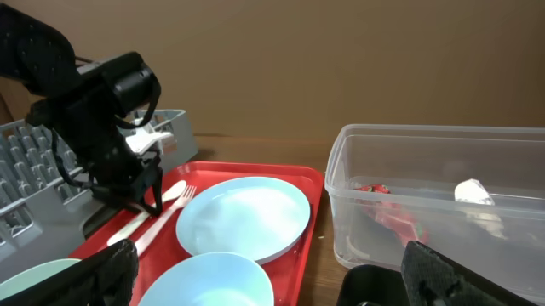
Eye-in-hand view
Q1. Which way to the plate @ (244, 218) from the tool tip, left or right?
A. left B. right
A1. A

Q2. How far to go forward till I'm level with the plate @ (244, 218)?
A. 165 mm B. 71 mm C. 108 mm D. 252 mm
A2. D

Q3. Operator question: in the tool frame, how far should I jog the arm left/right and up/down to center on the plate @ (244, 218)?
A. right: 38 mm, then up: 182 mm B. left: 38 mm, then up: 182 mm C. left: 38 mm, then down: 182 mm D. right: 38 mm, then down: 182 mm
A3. C

